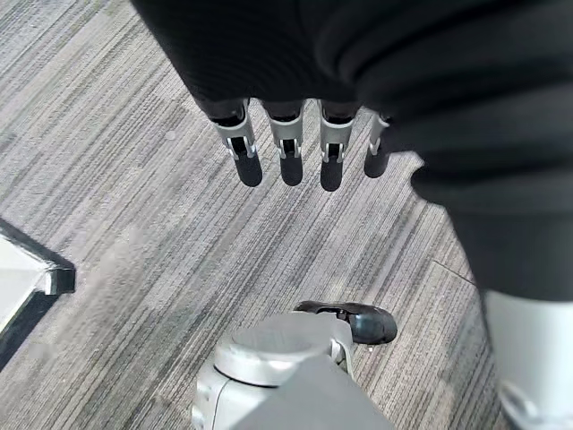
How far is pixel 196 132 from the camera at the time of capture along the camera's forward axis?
1.736 ft

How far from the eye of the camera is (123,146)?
51.5 cm

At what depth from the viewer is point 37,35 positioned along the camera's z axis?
54.5cm

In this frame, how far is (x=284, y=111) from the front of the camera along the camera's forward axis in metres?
0.130

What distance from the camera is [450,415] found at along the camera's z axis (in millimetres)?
445

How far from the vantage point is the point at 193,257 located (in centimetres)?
49.3

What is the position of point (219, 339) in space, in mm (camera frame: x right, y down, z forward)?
(-130, 202, 472)

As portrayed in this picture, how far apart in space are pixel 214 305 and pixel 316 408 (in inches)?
15.09

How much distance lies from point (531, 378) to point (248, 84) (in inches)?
4.45

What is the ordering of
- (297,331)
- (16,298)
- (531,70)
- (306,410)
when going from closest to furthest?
(531,70) → (306,410) → (297,331) → (16,298)

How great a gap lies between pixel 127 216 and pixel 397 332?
527 mm

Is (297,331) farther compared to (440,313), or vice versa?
(440,313)

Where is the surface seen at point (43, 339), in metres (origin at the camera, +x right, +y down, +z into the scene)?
(-0.420, 0.196, 0.451)

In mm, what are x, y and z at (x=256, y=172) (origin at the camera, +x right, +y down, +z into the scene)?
(-24, -32, 170)

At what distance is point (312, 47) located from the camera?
6.1 cm

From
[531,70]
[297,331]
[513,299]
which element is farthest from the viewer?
[297,331]

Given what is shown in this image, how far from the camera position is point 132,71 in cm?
54.0

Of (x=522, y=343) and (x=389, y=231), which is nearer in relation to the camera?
(x=522, y=343)

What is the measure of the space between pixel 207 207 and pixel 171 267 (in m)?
0.126

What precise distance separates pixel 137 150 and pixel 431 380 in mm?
671

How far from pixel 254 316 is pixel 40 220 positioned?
1.367 ft

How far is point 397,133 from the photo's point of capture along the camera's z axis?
64mm

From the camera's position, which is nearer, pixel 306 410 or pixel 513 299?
pixel 513 299
